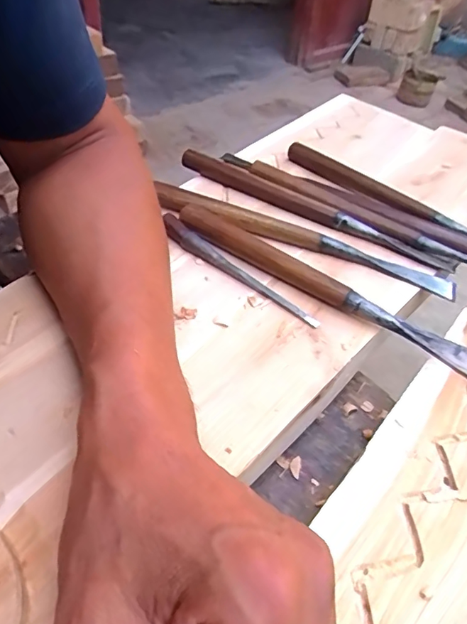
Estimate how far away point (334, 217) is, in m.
0.40
